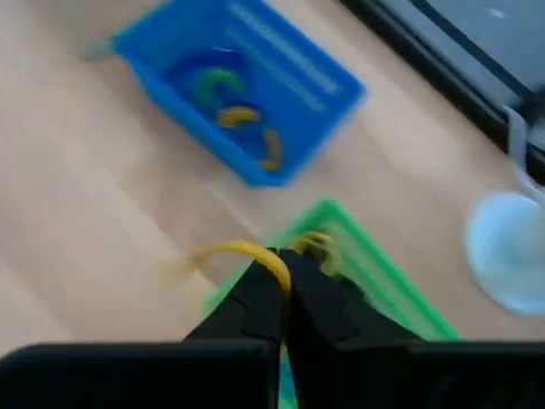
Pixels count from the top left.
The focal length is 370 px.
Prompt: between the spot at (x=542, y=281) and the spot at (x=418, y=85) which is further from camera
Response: spot at (x=418, y=85)

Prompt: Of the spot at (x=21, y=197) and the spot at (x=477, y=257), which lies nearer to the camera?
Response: spot at (x=21, y=197)

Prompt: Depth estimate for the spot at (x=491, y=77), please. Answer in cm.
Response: 38

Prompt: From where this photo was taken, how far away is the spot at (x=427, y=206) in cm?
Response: 33

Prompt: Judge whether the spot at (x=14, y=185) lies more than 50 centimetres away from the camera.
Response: No.

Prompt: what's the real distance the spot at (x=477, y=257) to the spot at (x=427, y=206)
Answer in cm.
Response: 6

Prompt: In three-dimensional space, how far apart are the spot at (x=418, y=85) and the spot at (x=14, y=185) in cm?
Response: 37

